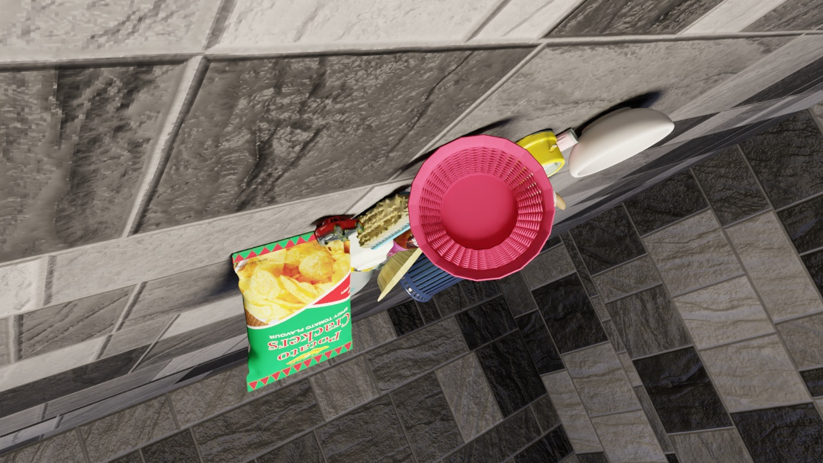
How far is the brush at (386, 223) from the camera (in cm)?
91.1
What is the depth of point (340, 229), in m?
0.859
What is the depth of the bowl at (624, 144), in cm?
98.4
